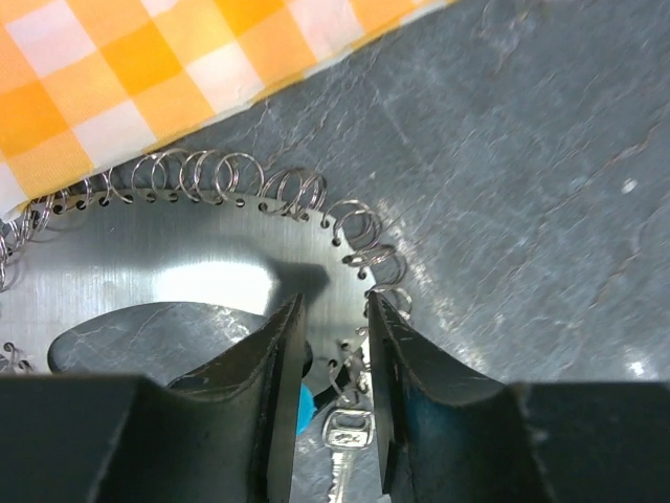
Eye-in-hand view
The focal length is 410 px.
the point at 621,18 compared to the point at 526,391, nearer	point at 526,391
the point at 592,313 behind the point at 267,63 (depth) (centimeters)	3.8
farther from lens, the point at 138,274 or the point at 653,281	point at 653,281
